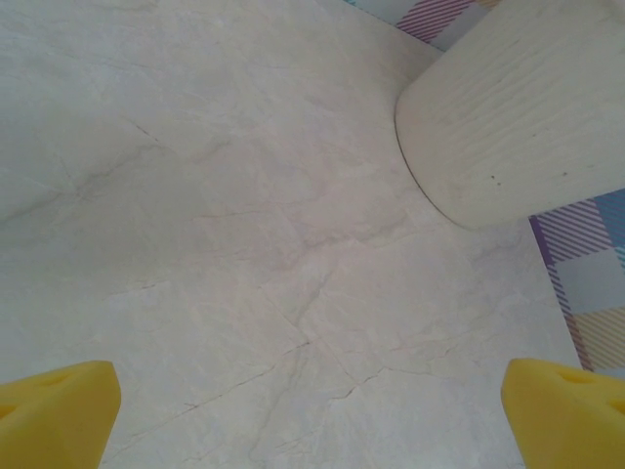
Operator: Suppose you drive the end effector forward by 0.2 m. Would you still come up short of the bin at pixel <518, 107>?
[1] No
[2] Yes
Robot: 2
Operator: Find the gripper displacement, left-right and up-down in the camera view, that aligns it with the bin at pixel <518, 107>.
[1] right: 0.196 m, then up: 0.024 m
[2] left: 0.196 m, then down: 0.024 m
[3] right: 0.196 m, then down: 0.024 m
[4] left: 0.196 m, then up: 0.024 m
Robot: 1
